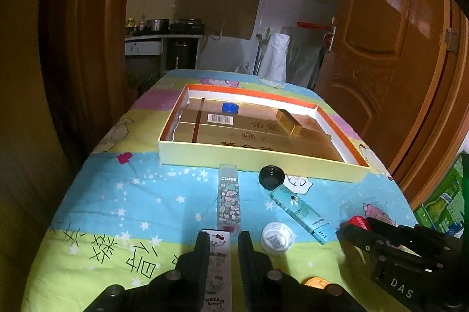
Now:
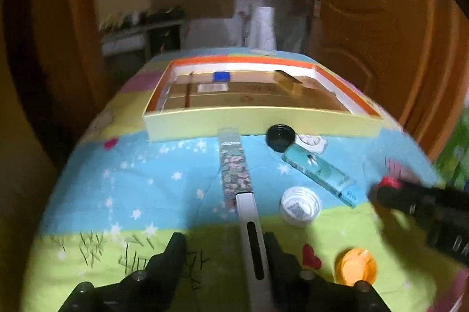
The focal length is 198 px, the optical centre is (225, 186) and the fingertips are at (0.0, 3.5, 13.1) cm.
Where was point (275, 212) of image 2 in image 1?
[256, 240]
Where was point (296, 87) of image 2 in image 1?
[295, 128]
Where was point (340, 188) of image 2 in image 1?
[314, 227]
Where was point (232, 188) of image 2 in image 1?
[225, 217]
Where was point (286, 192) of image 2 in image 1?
[267, 226]
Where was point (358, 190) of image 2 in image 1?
[330, 230]
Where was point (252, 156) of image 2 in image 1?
[244, 191]
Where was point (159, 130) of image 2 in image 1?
[170, 155]
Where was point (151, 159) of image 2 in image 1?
[160, 180]
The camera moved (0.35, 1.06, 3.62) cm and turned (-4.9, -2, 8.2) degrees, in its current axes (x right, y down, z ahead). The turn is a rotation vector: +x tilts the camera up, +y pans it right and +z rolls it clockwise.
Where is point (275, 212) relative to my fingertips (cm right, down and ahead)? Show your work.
Match in image 1: (256, 240)
Lens distortion: small
Without the rotation = (256, 240) rotated by (4.9, 2, -8.2) degrees = (269, 217)
Shift in x = 269 − 275 = -6 px, too small to triangulate
Depth ≈ 14.0 cm
Right of the camera = (x − centre x) × depth ÷ focal length = (275 − 225) × 14.0 ÷ 198 = 3.5 cm
Down from the camera = (y − centre y) × depth ÷ focal length = (212 − 186) × 14.0 ÷ 198 = 1.8 cm
From the fingertips = (right, down, depth) − fingertips = (3.5, 1.8, 14.0) − (0.0, 3.5, 13.1) = (3.5, -1.7, 0.9) cm
Between the fingers? maybe
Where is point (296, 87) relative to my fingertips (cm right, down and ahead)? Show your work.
Match in image 1: (295, 128)
Lens distortion: too large to triangulate
Depth ≈ 25.8 cm
Right of the camera ≈ 10.9 cm
Down from the camera ≈ -15.1 cm
From the fingertips = (right, down, depth) − fingertips = (10.9, -15.1, 25.8) − (0.0, 3.5, 13.1) = (10.9, -18.6, 12.7) cm
Between the fingers? no
